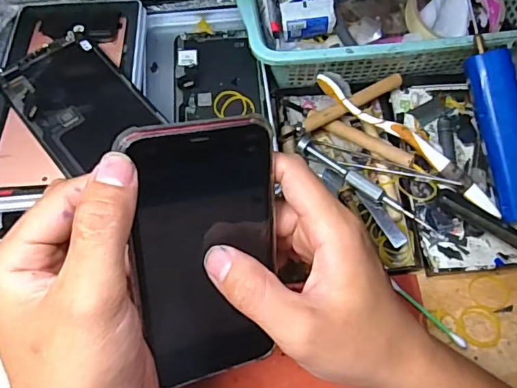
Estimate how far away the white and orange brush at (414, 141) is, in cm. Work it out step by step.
Edge pixels: (316, 76), (500, 212)
Physical span across the line of sight ≈ 18.8 cm
Span in pixels = √((500 − 316)² + (212 − 76)²) = 229 px
Focal length ≈ 480 px
Distance = focal length × physical span ÷ span in pixels = 480 × 18.8 ÷ 229 = 39.4 cm
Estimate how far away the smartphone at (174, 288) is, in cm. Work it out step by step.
Edge pixels: (188, 121), (225, 371)
Physical span across the line of sight ≈ 13.4 cm
Span in pixels = √((225 − 188)² + (371 − 121)²) = 253 px
Distance = focal length × physical span ÷ span in pixels = 480 × 13.4 ÷ 253 = 25.4 cm
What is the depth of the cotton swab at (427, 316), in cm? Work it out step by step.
Edge pixels: (390, 283), (467, 348)
Physical span across the line of sight ≈ 7.2 cm
Span in pixels = √((467 − 390)² + (348 − 283)²) = 101 px
Distance = focal length × physical span ÷ span in pixels = 480 × 7.2 ÷ 101 = 34.2 cm
